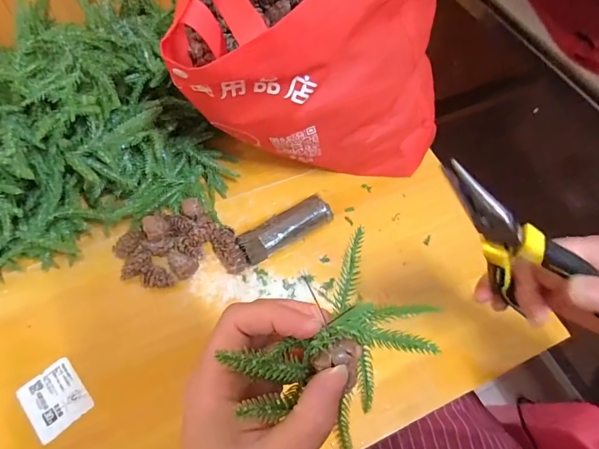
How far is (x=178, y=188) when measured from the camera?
1.391 feet

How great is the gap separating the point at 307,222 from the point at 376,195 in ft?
0.349

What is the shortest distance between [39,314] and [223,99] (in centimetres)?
29.2

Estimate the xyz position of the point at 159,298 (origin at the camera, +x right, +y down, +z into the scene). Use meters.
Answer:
(-0.148, 0.079, 0.397)

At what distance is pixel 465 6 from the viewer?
2.175 feet

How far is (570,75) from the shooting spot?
539 mm

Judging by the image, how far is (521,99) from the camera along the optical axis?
637 millimetres

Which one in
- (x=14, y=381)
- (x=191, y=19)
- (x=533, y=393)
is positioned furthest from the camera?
(x=533, y=393)

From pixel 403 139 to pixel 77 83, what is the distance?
0.358 metres

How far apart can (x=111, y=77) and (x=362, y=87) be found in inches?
10.40

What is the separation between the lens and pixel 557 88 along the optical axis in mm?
559

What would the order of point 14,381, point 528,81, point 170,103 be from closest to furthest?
point 14,381 < point 170,103 < point 528,81

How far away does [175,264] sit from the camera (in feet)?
1.287

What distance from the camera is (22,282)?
15.80 inches

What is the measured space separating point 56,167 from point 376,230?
1.154 feet

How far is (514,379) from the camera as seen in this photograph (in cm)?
82.7

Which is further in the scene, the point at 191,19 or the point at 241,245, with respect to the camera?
the point at 241,245

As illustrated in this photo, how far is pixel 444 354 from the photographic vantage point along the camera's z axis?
39.7cm

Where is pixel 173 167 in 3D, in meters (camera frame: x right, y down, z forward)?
(-0.144, -0.065, 0.429)

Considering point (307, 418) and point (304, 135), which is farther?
point (304, 135)

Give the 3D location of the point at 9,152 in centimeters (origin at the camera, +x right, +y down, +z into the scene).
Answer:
(-25.8, -6.4, 33.4)

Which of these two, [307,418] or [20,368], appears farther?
[20,368]

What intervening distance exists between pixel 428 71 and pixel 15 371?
55.3cm
